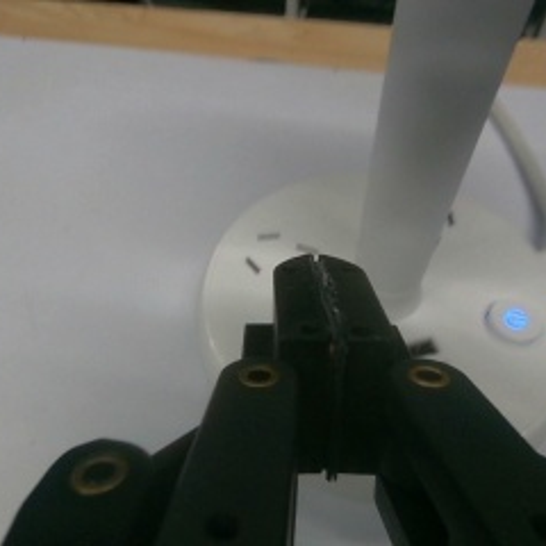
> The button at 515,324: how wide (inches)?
around 0.6in
